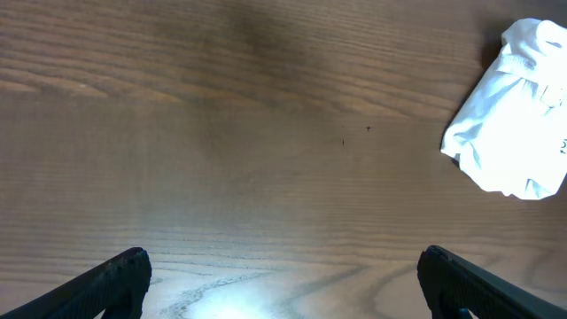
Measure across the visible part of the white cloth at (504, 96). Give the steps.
Actual span ≈ 21.3 cm
Edge pixels: (504, 33), (504, 193)
Span in pixels = 193 - 33 = 160 px
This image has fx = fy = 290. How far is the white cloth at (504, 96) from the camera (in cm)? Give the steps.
Distance = focal length × actual span / span in pixels = 290 × 21.3 / 160 = 38.6 cm
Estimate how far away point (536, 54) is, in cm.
34.2
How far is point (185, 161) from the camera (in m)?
0.30
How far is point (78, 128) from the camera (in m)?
0.28
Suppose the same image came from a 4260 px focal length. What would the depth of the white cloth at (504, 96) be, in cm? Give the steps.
Distance = focal length × actual span / span in pixels = 4260 × 21.3 / 160 = 567.1 cm
